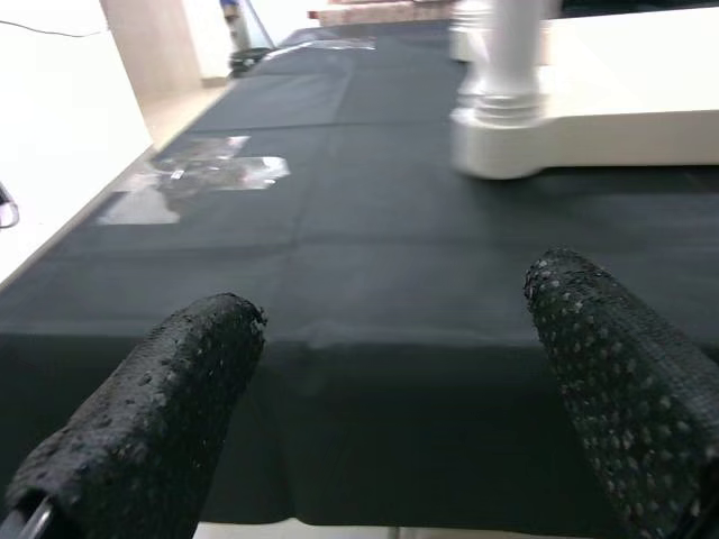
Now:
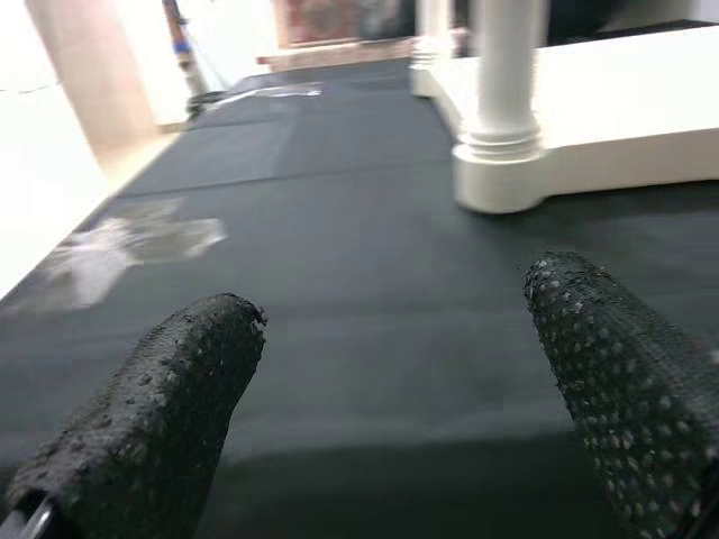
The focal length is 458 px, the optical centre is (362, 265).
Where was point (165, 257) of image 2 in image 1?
[236, 185]
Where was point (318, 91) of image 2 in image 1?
[373, 46]
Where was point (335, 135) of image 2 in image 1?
[390, 88]
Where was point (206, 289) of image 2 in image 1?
[276, 212]
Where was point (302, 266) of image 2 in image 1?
[363, 199]
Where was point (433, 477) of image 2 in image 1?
[482, 366]
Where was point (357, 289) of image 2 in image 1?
[415, 220]
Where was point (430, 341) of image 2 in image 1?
[482, 265]
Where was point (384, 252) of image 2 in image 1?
[440, 191]
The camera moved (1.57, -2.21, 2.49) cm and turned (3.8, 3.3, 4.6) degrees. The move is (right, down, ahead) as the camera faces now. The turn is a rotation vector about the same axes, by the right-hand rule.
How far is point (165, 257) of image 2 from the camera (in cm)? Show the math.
Match in image 1: (236, 185)
Lens distortion: small
With the camera's turn undone = (236, 185) rotated by (-3.8, -3.3, -4.6) degrees = (203, 226)
Disparity in x = 203 - 165 = 38 px
Pixels from centre = 203 - 362 = -159 px
Depth = (focal length * move right - pixels from centre * move ahead) / disparity = (458 * 1.57 - (-159) * 2.49) / 38 = (719.06 - (-395.91)) / 38 = 1114.97 / 38 = 29.3 cm
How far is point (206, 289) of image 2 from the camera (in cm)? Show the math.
Match in image 1: (276, 212)
Lens distortion: small
With the camera's turn undone = (276, 212) rotated by (-3.8, -3.3, -4.6) degrees = (246, 250)
Disparity in x = 246 - 206 = 40 px
Pixels from centre = 246 - 362 = -116 px
Depth = (focal length * move right - pixels from centre * move ahead) / disparity = (458 * 1.57 - (-116) * 2.49) / 40 = (719.06 - (-288.84)) / 40 = 1007.9 / 40 = 25.2 cm
